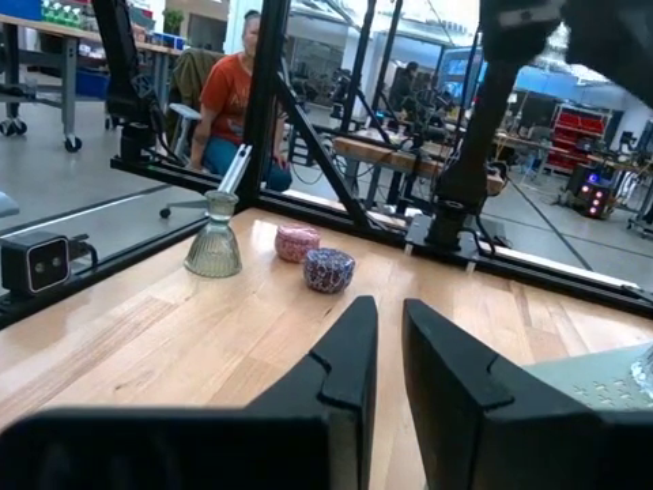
is the surface at [402, 124] more distant from the lens than the surface at [582, 144]
No
Tell me the distance from the camera to the surface at [63, 195]. I need it in m. Roughly is fine. Just the number.
2.7
Find the depth of the surface at [606, 211]. I need it in m. Roughly is fine. Just the number.
4.5
What's the range from the camera to the surface at [253, 294]? I need it in m. Roughly is fine. Just the number.
0.5
